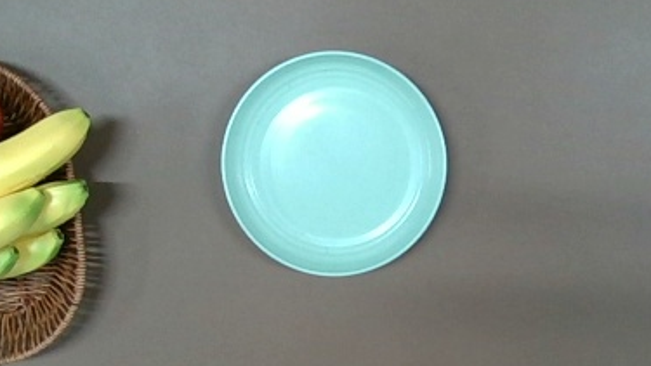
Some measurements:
The real-world width of the mint-green plate is close to 20 cm.
The estimated depth of the mint-green plate from the camera is 61 cm.
